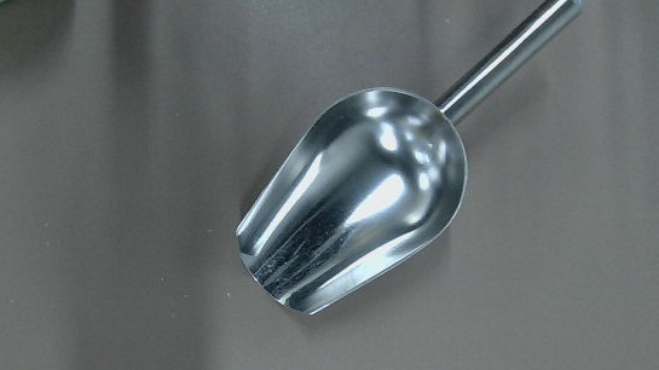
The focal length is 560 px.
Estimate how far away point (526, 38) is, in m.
0.31
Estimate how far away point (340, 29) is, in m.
0.36
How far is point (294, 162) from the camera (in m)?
0.33
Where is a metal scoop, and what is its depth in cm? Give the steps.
Position in the image: (368, 189)
Edges: (369, 90), (465, 186)
Span in the image = sqrt((465 - 369)^2 + (186 - 90)^2) = 136 px
Actual span ≈ 7.8 cm
Depth = focal length * actual span / span in the image = 560 * 7.8 / 136 = 32.1 cm
